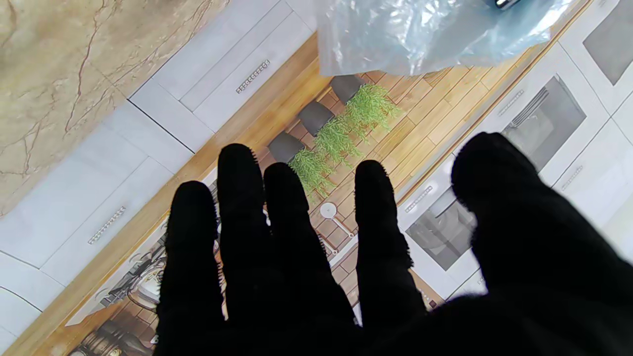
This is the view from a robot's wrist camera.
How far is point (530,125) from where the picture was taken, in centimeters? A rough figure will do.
About 56 cm.
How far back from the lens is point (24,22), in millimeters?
About 186 mm.
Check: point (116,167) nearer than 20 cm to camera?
No.
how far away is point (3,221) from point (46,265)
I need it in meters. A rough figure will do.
About 0.09 m.
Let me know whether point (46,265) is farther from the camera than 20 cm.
Yes.
